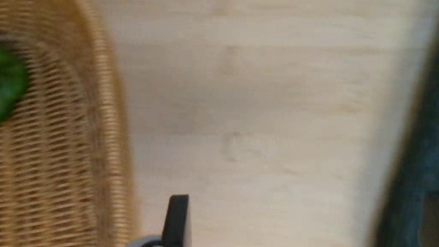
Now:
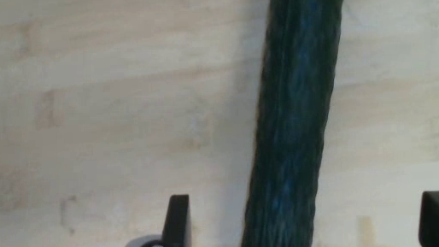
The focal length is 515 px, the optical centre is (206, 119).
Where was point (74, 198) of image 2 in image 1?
[238, 134]
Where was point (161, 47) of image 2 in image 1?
[336, 26]
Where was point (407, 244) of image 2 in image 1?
out of view
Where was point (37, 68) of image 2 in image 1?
[225, 26]
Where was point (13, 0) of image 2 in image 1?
out of view
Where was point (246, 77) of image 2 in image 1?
[409, 63]
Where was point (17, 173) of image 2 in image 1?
[194, 105]
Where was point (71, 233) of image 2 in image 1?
[231, 162]
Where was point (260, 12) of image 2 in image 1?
[431, 12]
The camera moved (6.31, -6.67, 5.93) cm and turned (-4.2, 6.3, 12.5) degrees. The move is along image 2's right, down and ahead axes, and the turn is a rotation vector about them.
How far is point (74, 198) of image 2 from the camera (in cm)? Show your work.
Same point in image 1: (238, 134)
Lens distortion: small
Without the rotation = (238, 134) rotated by (4.2, -6.3, -12.5) degrees = (180, 95)
Shift in x = 180 - 74 = 106 px
Pixels from centre = 180 - 206 = -26 px
Depth = (focal length * move right - pixels from centre * move ahead) / shift = (515 * 6.31 - (-26) * 5.93) / 106 = (3249.65 - (-154.18)) / 106 = 3403.83 / 106 = 32.1 cm
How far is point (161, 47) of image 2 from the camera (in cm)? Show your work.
Same point in image 1: (336, 26)
Lens distortion: small
Without the rotation = (336, 26) rotated by (4.2, -6.3, -12.5) degrees = (252, -31)
Shift in x = 252 - 161 = 91 px
Pixels from centre = 252 - 206 = 46 px
Depth = (focal length * move right - pixels from centre * move ahead) / shift = (515 * 6.31 - 46 * 5.93) / 91 = (3249.65 - 272.78) / 91 = 2976.87 / 91 = 32.7 cm
